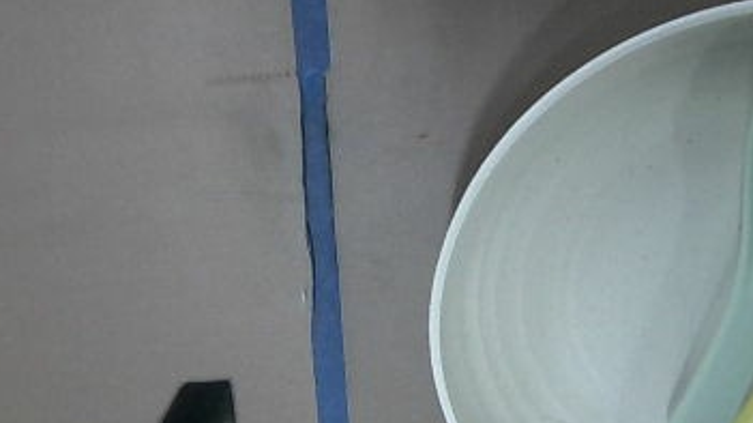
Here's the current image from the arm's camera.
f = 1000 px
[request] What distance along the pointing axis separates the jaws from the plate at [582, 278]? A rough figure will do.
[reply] about 6 inches
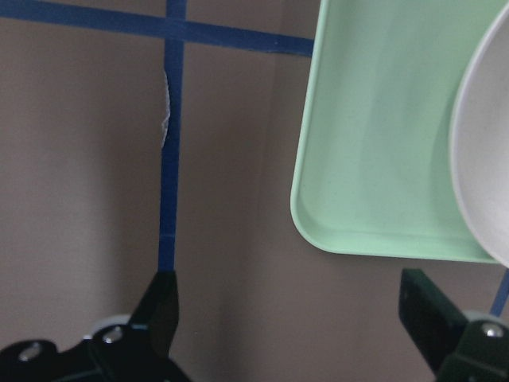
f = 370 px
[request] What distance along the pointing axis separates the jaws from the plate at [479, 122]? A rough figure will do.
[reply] about 3 inches
